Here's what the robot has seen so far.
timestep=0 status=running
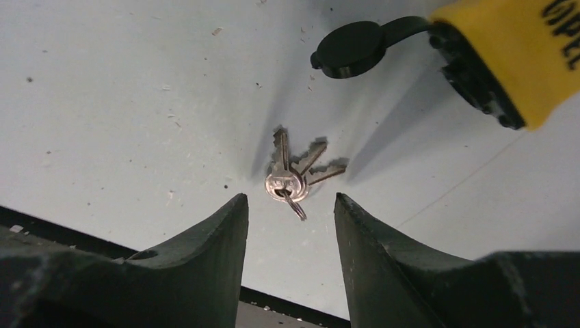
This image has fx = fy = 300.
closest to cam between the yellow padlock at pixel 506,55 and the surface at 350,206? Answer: the yellow padlock at pixel 506,55
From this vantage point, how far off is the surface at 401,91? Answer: 120 mm
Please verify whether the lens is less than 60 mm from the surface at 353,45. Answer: no
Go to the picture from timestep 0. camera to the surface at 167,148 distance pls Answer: 143 mm
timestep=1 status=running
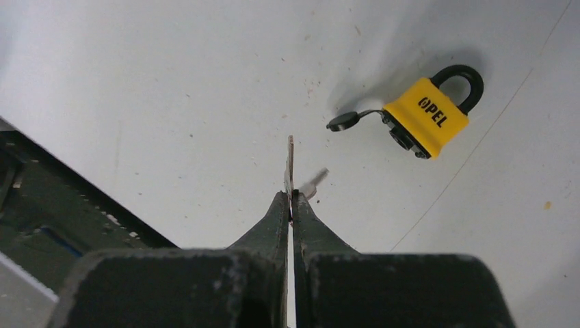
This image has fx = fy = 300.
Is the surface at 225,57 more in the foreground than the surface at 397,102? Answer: no
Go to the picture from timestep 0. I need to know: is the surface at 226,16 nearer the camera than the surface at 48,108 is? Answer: yes
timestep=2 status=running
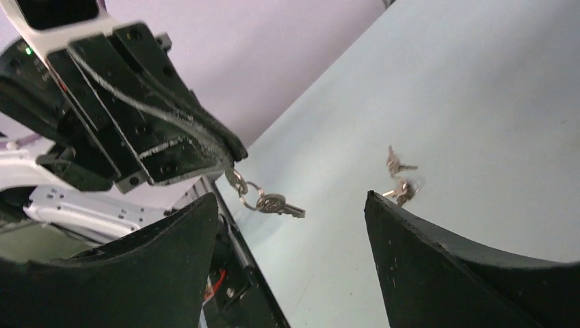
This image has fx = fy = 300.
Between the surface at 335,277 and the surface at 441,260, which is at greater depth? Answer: the surface at 335,277
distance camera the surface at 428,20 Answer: 655 mm
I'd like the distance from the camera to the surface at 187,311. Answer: 105 mm
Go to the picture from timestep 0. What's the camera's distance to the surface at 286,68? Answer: 116 mm
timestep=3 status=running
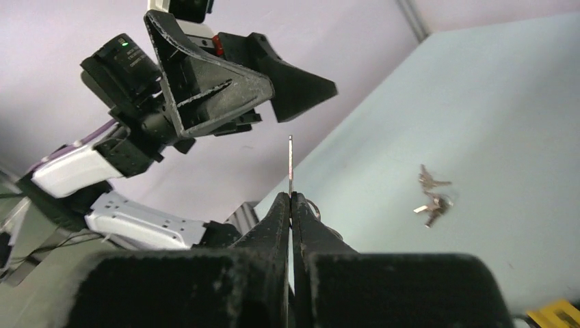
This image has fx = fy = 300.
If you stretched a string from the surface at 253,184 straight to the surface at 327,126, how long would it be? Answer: 280 mm
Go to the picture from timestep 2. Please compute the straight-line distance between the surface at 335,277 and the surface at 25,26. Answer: 420 mm
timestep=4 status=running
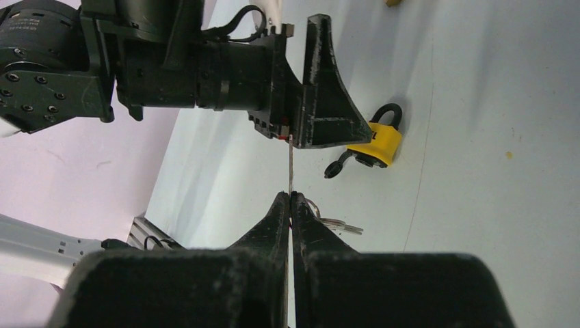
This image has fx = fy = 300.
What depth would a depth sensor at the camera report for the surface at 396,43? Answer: 329 mm
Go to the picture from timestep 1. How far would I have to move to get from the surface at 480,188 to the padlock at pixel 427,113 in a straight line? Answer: 78 mm
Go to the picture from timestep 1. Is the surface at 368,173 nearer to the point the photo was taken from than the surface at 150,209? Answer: yes
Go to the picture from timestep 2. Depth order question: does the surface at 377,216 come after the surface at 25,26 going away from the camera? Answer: no
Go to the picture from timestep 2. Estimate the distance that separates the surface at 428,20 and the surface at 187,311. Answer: 751 mm
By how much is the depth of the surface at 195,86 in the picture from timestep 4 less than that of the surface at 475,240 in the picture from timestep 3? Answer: 143 mm
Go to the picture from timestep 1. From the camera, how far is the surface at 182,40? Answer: 243 mm
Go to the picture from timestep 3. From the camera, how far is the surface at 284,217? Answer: 108 mm
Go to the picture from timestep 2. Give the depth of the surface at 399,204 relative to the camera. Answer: 438 mm
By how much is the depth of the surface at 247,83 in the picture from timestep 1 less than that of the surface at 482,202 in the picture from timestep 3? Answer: 151 mm
